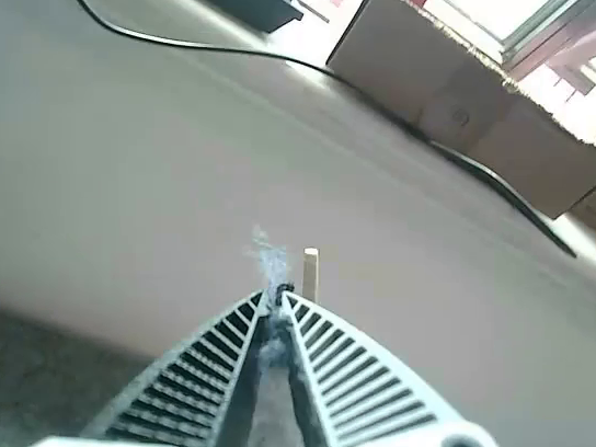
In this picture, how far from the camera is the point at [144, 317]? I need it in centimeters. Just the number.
40

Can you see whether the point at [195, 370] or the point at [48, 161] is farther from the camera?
point at [48, 161]

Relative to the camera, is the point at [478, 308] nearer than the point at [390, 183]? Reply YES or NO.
NO.

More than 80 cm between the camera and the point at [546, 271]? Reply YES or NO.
NO.

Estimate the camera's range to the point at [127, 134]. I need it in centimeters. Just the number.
31

